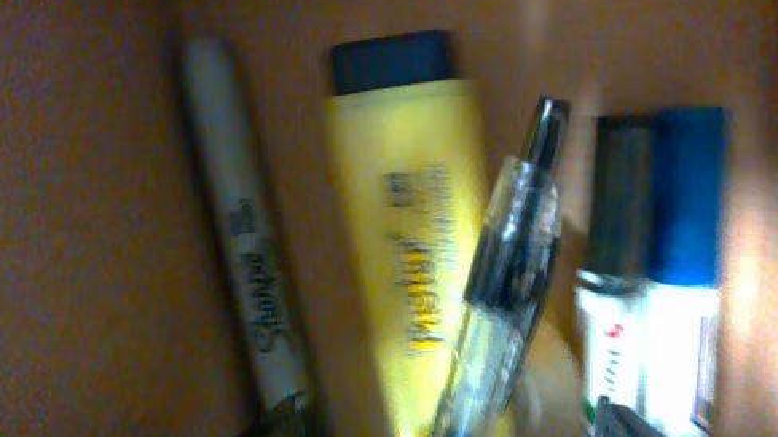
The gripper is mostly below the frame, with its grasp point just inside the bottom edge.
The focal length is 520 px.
Question: gripper to the blue-capped marker near (x=686, y=257): go left or go right?
Answer: Right.

Question: right of the claw: the black-capped marker near (x=619, y=225)?
Answer: Yes.

Question: Check whether the grey marker near (x=244, y=275) sits less than 12 centimetres away from the jaw tips.
Answer: Yes.

Question: Approach-axis distance from fingertips to the black-capped marker near (x=619, y=225), please. [cm]
Answer: About 3.0 centimetres.

Question: Estimate how much forward motion is left before the fingertips draw even with the blue-capped marker near (x=686, y=257). [cm]
Answer: About 2.7 centimetres.

